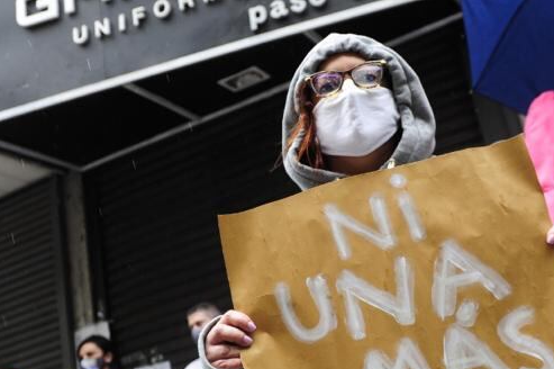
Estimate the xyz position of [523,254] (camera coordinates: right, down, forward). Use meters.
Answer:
(0.42, 0.12, 1.27)

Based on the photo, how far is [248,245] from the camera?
1.36m

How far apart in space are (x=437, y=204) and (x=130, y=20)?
440 centimetres

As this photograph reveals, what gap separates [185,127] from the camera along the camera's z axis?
21.0 feet

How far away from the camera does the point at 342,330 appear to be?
131 centimetres

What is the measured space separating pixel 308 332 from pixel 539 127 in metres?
1.37

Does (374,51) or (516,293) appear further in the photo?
(374,51)

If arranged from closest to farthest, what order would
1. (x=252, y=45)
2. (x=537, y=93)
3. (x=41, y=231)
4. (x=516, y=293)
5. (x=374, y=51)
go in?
(x=516, y=293) → (x=374, y=51) → (x=537, y=93) → (x=252, y=45) → (x=41, y=231)

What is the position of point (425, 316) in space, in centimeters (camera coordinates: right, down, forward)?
(26, 23, 128)

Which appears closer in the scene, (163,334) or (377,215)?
(377,215)

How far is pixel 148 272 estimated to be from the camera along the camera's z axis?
645 centimetres

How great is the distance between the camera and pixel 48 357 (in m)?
6.89

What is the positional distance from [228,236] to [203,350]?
22 centimetres

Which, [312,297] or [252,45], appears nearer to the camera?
[312,297]

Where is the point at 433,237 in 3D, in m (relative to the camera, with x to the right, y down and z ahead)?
(0.27, 0.09, 1.31)

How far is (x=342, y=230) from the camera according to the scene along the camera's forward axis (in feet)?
4.41

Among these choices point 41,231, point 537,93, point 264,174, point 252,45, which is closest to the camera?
point 537,93

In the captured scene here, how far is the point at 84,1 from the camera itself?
559 centimetres

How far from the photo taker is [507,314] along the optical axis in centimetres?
126

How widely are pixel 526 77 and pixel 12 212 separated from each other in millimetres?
5476

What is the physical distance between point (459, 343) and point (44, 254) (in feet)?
20.8

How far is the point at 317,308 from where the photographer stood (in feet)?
4.34

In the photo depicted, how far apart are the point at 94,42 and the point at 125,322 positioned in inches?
94.7
